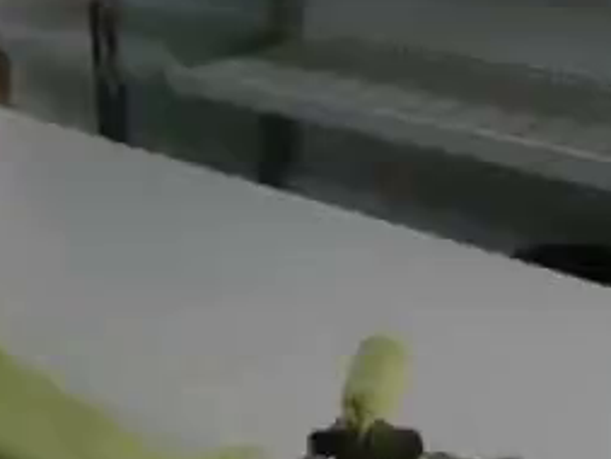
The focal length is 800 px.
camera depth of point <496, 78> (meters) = 1.314
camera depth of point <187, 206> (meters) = 0.627
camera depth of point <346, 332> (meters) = 0.459
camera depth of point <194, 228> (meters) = 0.592
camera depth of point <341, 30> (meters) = 1.555
